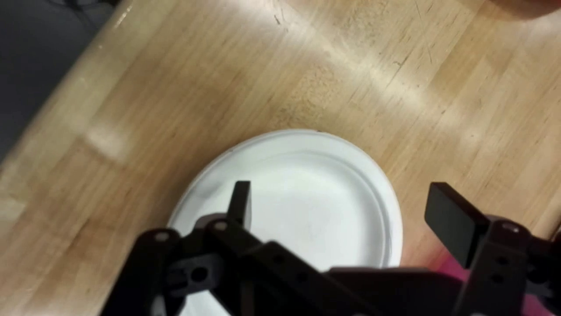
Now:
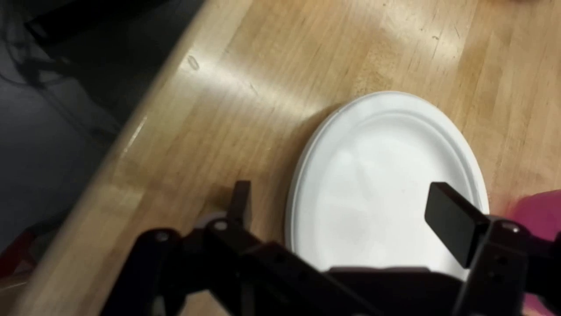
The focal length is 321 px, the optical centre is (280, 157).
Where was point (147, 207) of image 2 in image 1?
[29, 219]
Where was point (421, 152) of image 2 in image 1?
[339, 190]
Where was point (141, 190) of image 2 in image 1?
[23, 204]
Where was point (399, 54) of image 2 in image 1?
[342, 81]
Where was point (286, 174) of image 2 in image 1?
[180, 198]
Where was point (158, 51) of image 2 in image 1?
out of view
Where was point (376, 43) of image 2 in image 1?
[314, 68]
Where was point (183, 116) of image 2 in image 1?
[71, 139]
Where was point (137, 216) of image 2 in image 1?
[18, 225]
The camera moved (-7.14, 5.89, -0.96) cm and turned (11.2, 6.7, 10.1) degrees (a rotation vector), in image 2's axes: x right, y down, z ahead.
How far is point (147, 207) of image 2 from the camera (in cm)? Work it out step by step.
Match in image 1: (29, 219)
Lens distortion: small
Corrected for the turn = (29, 219) rotated by (-11.2, -6.7, -10.1) degrees = (-38, 355)
Shift in x = -38 - 147 = -185 px
Pixels from centre = -38 - 280 = -318 px
Depth = (focal length * move right - pixels from centre * move ahead) / shift = (321 * (-7.14) - (-318) * (-0.96)) / (-185) = (-2291.94 - 305.28) / (-185) = -2597.22 / (-185) = 14.0 cm
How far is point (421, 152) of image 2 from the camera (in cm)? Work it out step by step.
Match in image 1: (339, 190)
Lens distortion: small
Corrected for the turn = (339, 190) rotated by (-11.2, -6.7, -10.1) degrees = (313, 246)
Shift in x = 313 - 421 = -108 px
Pixels from centre = 313 - 280 = 33 px
Depth = (focal length * move right - pixels from centre * move ahead) / shift = (321 * (-7.14) - 33 * (-0.96)) / (-108) = (-2291.94 - (-31.68)) / (-108) = -2260.26 / (-108) = 20.9 cm
